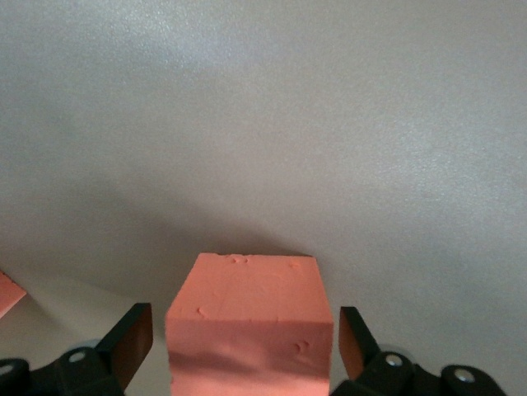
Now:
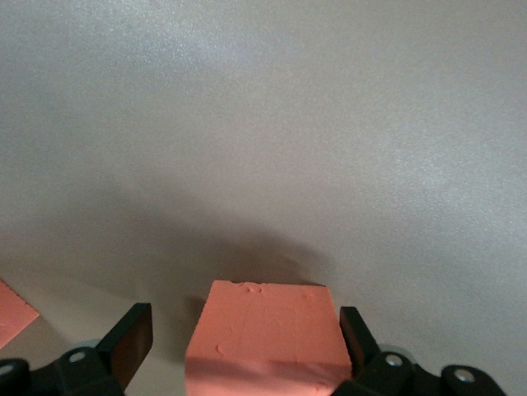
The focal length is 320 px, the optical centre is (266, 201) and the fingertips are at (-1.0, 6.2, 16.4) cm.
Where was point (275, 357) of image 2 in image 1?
[257, 317]
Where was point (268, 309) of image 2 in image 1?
[253, 277]
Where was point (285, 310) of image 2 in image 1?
[270, 277]
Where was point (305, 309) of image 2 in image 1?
[290, 276]
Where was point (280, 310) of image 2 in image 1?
[265, 277]
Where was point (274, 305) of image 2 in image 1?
[259, 273]
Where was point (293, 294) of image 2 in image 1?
[279, 264]
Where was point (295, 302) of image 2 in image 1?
[280, 270]
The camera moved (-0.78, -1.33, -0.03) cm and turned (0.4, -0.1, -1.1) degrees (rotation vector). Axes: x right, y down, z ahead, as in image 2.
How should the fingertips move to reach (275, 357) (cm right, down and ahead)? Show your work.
Same point in image 1: (257, 317)
Lens distortion: small
Without the rotation = (257, 317) rotated by (-0.4, 0.1, 1.1) degrees = (255, 319)
Disparity in y = 319 - 357 = -38 px
Pixels from centre = 319 - 201 = 118 px
Depth = (focal length * move down - pixels from centre * move ahead) / disparity = (320 * (-1.33) - 118 * (-0.03)) / (-38) = (-425.6 - (-3.54)) / (-38) = -422.06 / (-38) = 11.1 cm
Right of the camera = (x - centre x) * depth / focal length = (275 - 266) * 11.1 / 320 = 0.3 cm
Down from the camera = (y - centre y) * depth / focal length = (357 - 201) * 11.1 / 320 = 5.4 cm
From the fingertips = (right, down, depth) - fingertips = (0.3, 5.4, 11.1) - (-1.0, 6.2, 16.4) = (1.3, -0.8, -5.3) cm
Is that point where the fingertips would close? no
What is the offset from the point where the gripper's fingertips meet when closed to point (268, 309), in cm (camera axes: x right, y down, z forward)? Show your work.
Same point in image 1: (253, 277)
Lens distortion: small
Without the rotation = (253, 277) rotated by (-0.4, 0.1, 1.1) degrees = (252, 279)
Disparity in y = 279 - 309 = -30 px
Pixels from centre = 279 - 201 = 78 px
Depth = (focal length * move down - pixels from centre * move ahead) / disparity = (320 * (-1.33) - 78 * (-0.03)) / (-30) = (-425.6 - (-2.34)) / (-30) = -423.26 / (-30) = 14.1 cm
Right of the camera = (x - centre x) * depth / focal length = (268 - 266) * 14.1 / 320 = 0.1 cm
Down from the camera = (y - centre y) * depth / focal length = (309 - 201) * 14.1 / 320 = 4.8 cm
From the fingertips = (right, down, depth) - fingertips = (0.1, 4.8, 14.1) - (-1.0, 6.2, 16.4) = (1.1, -1.4, -2.3) cm
Is that point where the fingertips would close? maybe
